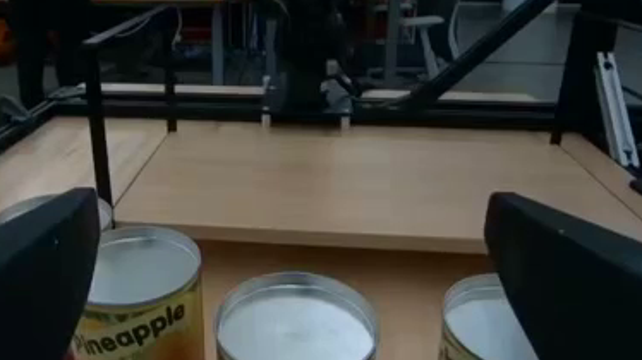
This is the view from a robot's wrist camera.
Input: Gripper-to-orange-sided can at x=139, y=326 alignment offset, please.
1) 6.0 centimeters to the left, 10.7 centimeters up
2) 6.0 centimeters to the right, 10.7 centimeters down
3) 6.0 centimeters to the right, 10.7 centimeters up
4) 6.0 centimeters to the left, 10.7 centimeters down
Output: 4) 6.0 centimeters to the left, 10.7 centimeters down
Input: In gripper-forward terms, how far away is the orange-sided can at x=139, y=326 from the tips?
1) 4.9 centimeters
2) 9.7 centimeters
3) 2.5 centimeters
4) 18.9 centimeters
Output: 2) 9.7 centimeters
